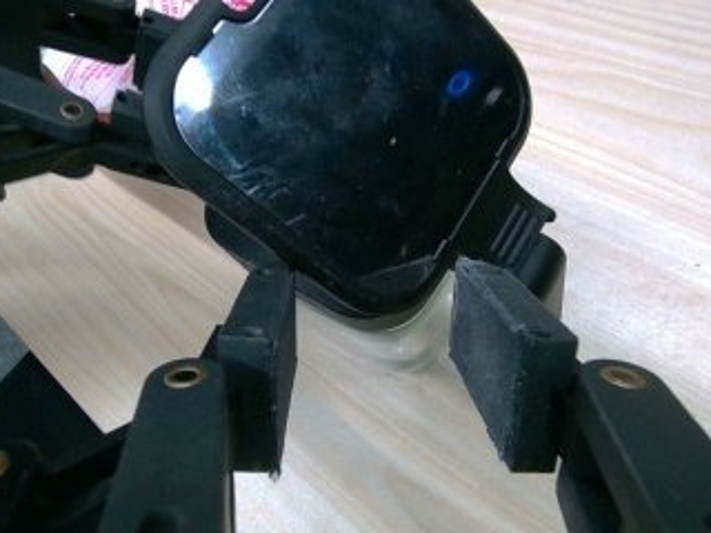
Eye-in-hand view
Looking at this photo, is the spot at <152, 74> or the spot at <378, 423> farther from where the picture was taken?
the spot at <378, 423>
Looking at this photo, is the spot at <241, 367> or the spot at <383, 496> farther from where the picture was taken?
the spot at <383, 496>
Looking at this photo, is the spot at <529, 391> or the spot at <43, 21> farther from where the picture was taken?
the spot at <43, 21>
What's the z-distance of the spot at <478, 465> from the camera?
about 17.7 cm
